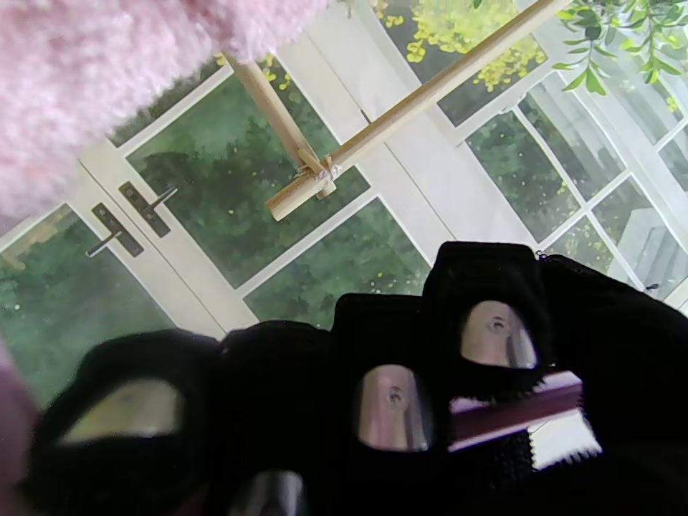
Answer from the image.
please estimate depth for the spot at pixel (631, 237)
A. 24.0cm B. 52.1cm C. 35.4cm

B

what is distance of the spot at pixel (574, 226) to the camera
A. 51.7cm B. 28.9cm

A

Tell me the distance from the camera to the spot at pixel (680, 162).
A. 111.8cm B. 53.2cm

B

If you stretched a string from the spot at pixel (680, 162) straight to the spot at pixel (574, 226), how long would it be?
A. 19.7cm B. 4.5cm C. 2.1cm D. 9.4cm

A

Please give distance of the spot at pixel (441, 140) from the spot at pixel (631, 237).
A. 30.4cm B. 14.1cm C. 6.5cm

A

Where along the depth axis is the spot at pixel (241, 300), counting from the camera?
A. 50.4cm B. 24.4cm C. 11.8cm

A

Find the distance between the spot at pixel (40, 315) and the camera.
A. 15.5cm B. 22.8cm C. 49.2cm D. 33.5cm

C

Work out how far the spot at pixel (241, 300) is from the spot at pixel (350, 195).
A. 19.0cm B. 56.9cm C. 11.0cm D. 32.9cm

A

